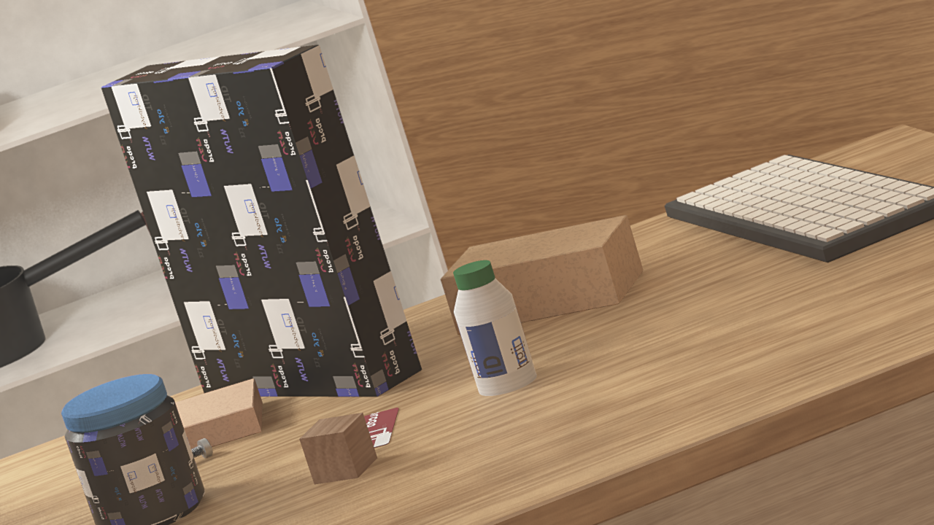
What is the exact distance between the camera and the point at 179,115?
2.44 metres

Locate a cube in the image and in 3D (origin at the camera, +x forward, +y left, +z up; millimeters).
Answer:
[338,448], at (2219, 95, -137)

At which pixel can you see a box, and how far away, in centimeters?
(559, 268), 246.1 centimeters

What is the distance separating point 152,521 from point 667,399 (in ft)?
1.29

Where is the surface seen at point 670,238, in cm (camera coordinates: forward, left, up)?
(260.1, -17.6, 2.0)

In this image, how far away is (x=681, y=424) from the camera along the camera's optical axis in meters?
2.12

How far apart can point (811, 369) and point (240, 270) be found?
53.4 centimetres

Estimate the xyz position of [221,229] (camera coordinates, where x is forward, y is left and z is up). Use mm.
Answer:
(2456, 200, 27)

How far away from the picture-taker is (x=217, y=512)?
224.3cm

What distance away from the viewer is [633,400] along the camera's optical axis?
220.5 centimetres

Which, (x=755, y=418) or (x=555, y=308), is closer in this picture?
(x=755, y=418)

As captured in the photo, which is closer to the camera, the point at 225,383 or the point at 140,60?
the point at 225,383

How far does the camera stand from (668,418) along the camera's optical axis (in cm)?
214.1

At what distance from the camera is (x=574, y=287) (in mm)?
2462

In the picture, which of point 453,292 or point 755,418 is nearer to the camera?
point 755,418

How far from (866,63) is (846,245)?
2813 mm

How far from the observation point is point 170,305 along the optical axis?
3.85m

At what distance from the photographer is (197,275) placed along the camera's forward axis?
250.0cm

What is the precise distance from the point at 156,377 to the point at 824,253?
53.9cm
